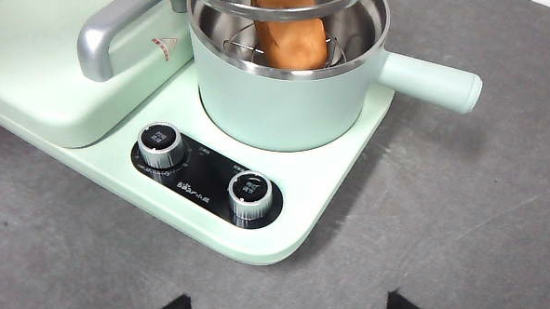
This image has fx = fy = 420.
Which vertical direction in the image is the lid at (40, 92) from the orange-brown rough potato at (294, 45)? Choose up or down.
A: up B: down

B: down

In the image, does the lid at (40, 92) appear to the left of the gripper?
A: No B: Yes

B: Yes

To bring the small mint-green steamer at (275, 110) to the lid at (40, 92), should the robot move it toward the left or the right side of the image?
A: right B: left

B: left

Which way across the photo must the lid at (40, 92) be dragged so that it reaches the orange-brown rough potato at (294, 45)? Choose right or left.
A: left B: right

B: right

